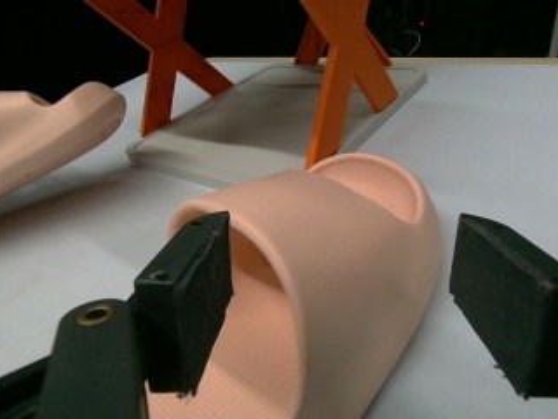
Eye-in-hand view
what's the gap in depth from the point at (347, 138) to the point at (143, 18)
Approximately 7.6 centimeters.
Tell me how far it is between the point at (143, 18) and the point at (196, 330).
Approximately 40.9 centimeters.
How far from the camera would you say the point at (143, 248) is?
Approximately 28.5 centimeters.
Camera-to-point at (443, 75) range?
Approximately 40.8 centimeters.
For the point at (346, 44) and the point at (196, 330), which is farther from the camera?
The point at (346, 44).
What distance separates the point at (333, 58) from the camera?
Approximately 27.1 centimeters.
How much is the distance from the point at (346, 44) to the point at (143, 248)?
Approximately 21.2 centimeters.
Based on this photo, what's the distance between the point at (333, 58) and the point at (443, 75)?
Approximately 20.2 centimeters.
